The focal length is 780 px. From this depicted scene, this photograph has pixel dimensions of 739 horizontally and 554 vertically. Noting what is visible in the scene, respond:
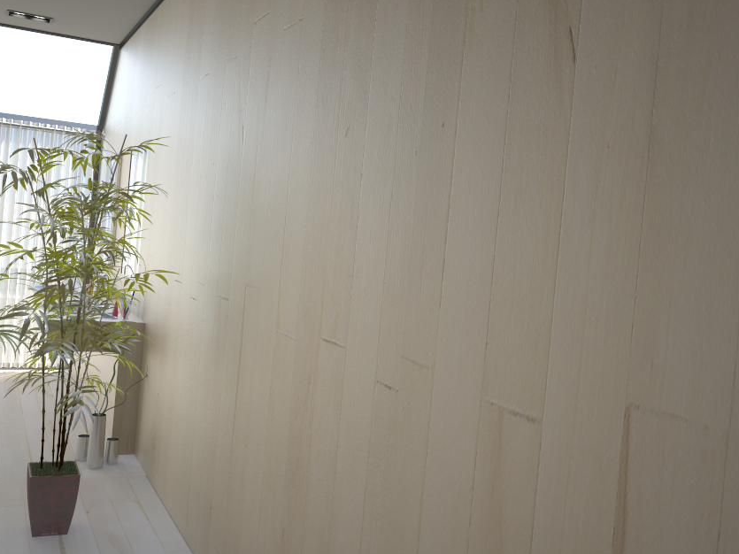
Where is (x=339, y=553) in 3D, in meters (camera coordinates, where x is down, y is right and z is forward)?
(0.72, -0.08, 2.06)

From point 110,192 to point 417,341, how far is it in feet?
6.04

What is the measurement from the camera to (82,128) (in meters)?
6.72

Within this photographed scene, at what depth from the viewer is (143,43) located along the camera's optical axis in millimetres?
5237

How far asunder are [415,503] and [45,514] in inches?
87.0

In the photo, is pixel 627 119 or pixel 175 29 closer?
pixel 627 119

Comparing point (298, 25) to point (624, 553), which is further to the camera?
point (298, 25)

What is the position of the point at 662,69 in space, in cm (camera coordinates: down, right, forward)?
(-31, 44, 117)

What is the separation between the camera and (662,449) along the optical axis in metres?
1.14

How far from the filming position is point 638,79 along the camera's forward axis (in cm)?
121

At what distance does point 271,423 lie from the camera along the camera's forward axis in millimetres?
2575

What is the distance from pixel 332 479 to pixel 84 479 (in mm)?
2455

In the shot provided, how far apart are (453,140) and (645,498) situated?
833mm

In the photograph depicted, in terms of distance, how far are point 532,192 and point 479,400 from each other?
0.42m

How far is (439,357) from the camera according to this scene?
1.68 metres

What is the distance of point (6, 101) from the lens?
51.0ft

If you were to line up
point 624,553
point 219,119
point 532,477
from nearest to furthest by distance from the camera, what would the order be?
point 624,553 < point 532,477 < point 219,119

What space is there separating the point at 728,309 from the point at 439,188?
0.78 meters

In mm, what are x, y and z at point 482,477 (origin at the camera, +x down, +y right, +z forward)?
(383, 216, 1523)

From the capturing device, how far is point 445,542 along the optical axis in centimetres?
163

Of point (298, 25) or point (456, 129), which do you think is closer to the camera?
point (456, 129)

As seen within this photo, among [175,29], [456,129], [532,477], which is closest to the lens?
[532,477]

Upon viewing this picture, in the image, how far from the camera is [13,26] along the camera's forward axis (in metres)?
5.82
